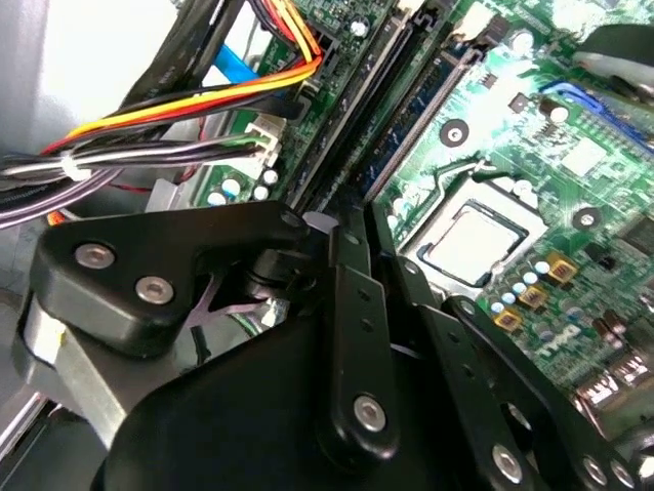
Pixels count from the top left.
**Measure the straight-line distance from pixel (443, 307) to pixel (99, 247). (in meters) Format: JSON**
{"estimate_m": 0.09}

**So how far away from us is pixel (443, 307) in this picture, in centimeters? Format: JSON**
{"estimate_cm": 12}

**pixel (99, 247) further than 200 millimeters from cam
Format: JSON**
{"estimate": false}

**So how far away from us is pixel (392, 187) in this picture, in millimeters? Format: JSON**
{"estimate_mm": 179}

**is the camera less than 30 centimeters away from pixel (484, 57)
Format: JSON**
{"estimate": true}

